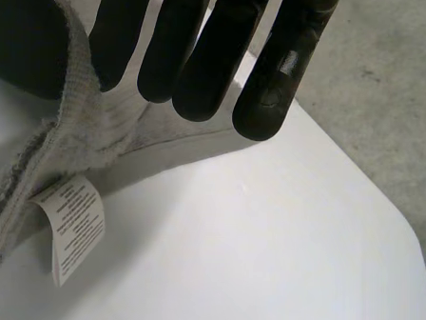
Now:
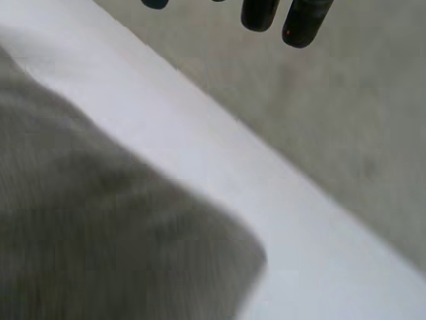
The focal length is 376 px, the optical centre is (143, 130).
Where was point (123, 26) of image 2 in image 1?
out of view
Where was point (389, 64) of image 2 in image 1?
out of view
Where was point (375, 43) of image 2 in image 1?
out of view
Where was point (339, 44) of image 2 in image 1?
out of view
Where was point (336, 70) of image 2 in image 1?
out of view
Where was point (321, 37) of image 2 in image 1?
out of view
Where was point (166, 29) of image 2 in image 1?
out of view
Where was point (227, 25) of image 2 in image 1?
out of view
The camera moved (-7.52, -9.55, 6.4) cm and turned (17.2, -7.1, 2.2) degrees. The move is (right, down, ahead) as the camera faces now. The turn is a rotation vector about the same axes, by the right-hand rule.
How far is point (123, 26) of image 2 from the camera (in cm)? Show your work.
Match in image 1: out of view, so can't triangulate
Depth: about 80.0 cm
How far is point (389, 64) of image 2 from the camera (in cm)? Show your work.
Match in image 1: out of view, so can't triangulate
Depth: about 53.6 cm
